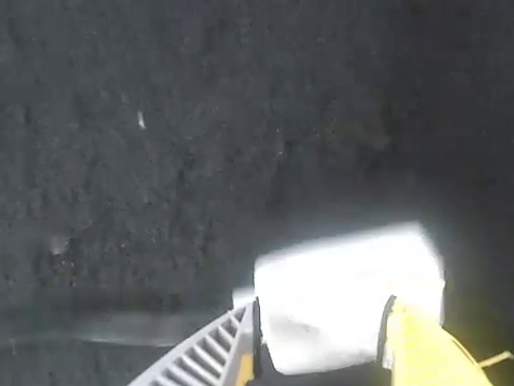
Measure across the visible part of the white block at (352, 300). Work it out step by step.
True size: about 3.9 cm
Edge pixels: (338, 236), (365, 361)
Size in the image = sqrt((365 - 338)^2 + (361 - 236)^2) = 128 px
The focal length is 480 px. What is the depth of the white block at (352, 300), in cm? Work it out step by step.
Depth = focal length * true size / size in the image = 480 * 3.9 / 128 = 14.6 cm
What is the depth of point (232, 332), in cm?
11.8
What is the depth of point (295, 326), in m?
0.138
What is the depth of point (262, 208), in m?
0.152
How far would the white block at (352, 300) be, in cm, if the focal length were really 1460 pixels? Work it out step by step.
Depth = focal length * true size / size in the image = 1460 * 3.9 / 128 = 44.5 cm
